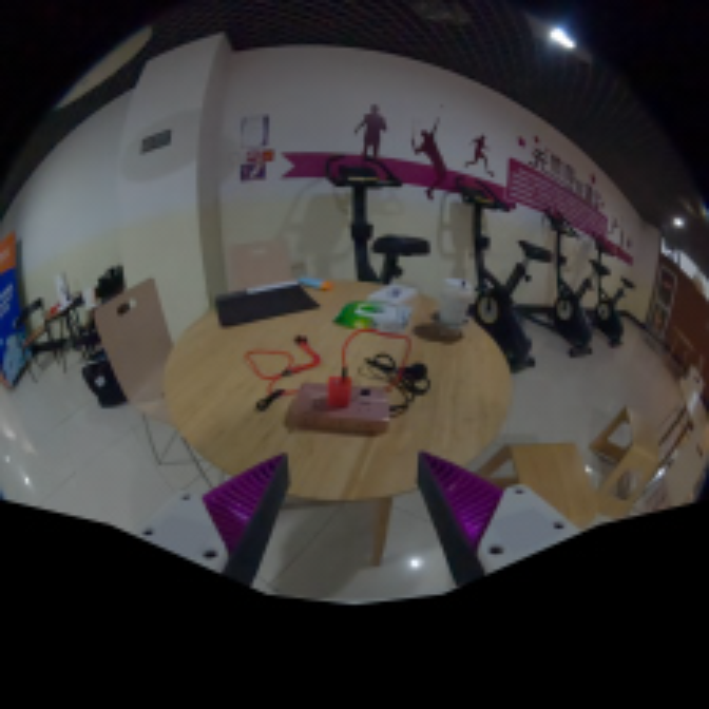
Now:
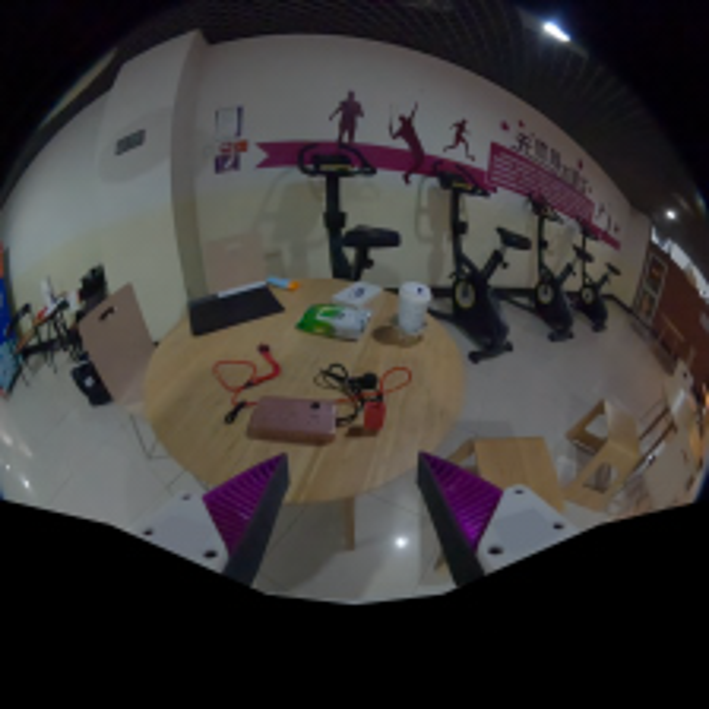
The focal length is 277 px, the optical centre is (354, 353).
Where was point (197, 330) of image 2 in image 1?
[226, 322]
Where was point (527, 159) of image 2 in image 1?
[543, 175]
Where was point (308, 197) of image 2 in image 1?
[333, 210]
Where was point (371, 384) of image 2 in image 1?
[421, 374]
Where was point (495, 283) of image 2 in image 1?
[516, 299]
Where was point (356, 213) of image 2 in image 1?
[381, 226]
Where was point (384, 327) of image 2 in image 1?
[425, 324]
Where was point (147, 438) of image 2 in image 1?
[158, 443]
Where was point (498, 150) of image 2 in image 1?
[516, 166]
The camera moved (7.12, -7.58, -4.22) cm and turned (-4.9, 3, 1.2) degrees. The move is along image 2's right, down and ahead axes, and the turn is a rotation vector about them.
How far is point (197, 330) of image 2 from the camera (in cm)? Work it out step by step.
In image 1: (226, 322)
Lens distortion: too large to triangulate
Estimated depth: about 75.6 cm
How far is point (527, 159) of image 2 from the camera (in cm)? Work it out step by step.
In image 1: (543, 175)
Lens distortion: too large to triangulate
Estimated depth: about 206.0 cm
